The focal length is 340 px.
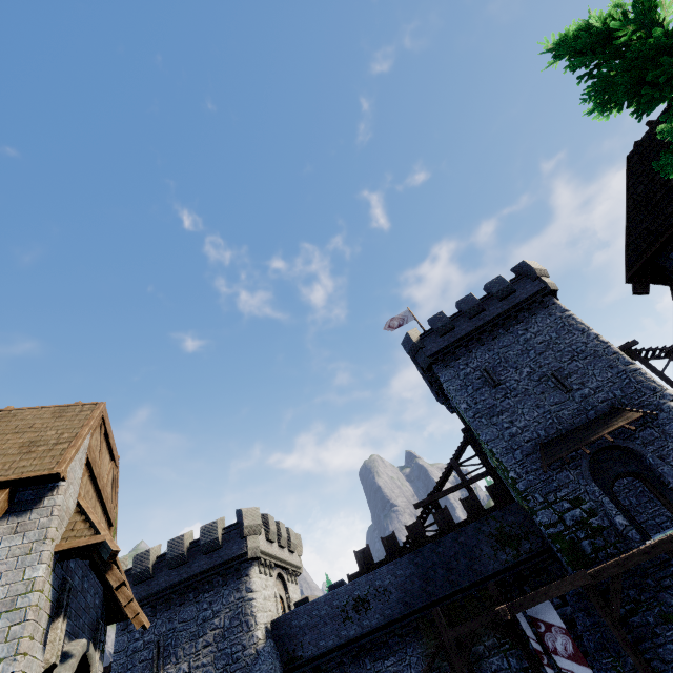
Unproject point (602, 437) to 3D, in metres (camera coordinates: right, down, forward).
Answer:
(14.62, 5.59, 18.53)

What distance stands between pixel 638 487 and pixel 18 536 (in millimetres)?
31592

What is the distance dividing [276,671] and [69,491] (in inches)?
815

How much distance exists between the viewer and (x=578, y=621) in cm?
1516

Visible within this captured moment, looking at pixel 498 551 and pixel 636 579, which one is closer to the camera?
pixel 636 579

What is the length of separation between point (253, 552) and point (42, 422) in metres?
19.7

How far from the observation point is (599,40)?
597cm

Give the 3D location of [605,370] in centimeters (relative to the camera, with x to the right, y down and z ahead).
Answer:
(1607, 204, 2012)

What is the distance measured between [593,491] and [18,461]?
23005 mm

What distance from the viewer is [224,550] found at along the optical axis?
23.4m

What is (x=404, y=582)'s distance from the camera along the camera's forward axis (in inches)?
804

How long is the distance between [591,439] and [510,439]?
13.1ft

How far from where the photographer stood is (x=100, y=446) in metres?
9.34

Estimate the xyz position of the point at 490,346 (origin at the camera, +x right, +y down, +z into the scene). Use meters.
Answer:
(11.08, 0.72, 24.20)

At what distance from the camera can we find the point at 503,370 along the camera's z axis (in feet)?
75.1

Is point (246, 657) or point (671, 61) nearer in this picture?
point (671, 61)

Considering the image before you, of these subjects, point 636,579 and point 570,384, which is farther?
point 570,384

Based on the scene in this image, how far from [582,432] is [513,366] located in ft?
17.8

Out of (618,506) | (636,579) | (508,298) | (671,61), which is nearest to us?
(671,61)

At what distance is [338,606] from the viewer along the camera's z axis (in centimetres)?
2102

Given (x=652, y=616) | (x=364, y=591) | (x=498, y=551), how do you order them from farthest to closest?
(x=364, y=591), (x=498, y=551), (x=652, y=616)

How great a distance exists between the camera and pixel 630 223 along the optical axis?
8352mm

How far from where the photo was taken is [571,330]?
72.8ft
